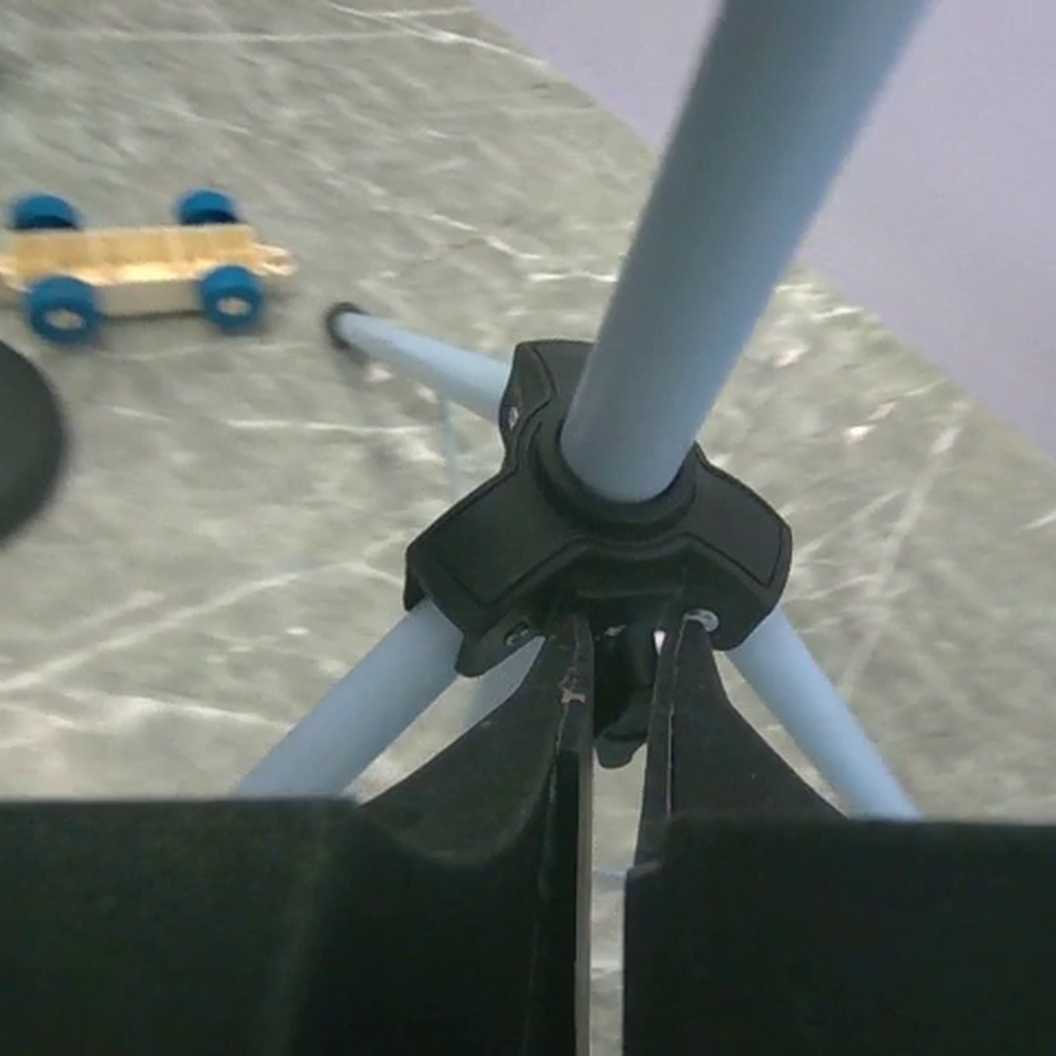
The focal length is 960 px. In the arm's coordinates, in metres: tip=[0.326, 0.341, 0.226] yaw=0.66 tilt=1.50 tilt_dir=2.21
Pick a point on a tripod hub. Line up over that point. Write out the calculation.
Tripod hub: at (540, 551)
Going straight down, the gripper lands at: (467, 947)
Gap right in the image ≈ -0.018 m, after correcting for the viewing angle (in raw pixels, the point is right of the landing spot)
Gap up in the image ≈ 0.006 m
Image right, in the arm's axes = (cos(yaw), sin(yaw)) = (cos(0.66), sin(0.66)) = (0.790, 0.613)
Image up, in the arm's axes = (-sin(yaw), cos(yaw)) = (-0.613, 0.790)
Move = gap right × image right + gap up × image up = -0.018 × (0.790, 0.613) + 0.006 × (-0.613, 0.790) = (-0.018, -0.006) m
Goal = tip + move = (0.326, 0.341) + (-0.018, -0.006) = (0.308, 0.335) m
Length of the move = √((-0.018)² + (-0.006)²) = 0.019 m
Lined up to begin with (within 0.02 m)? 0.019 < 0.02, so yes
